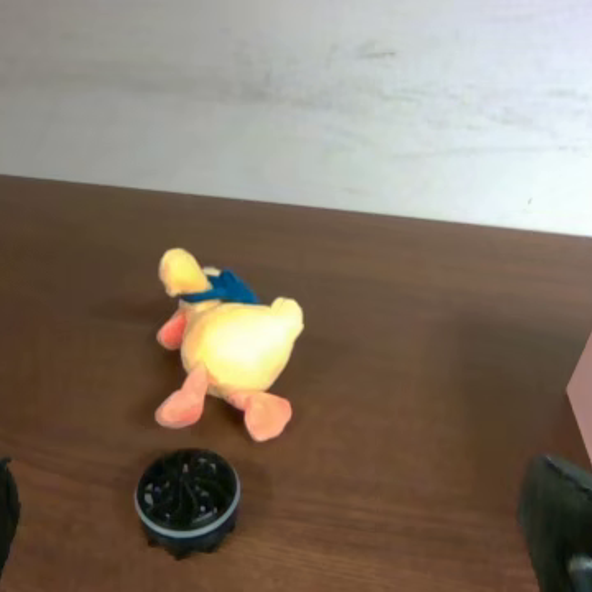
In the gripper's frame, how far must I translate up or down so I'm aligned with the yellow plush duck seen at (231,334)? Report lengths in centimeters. Down 9.0 cm
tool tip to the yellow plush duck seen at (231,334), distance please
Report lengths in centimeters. ~22.9 cm
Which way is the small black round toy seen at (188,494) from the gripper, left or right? Left
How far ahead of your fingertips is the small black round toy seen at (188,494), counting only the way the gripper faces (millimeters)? ~120 mm
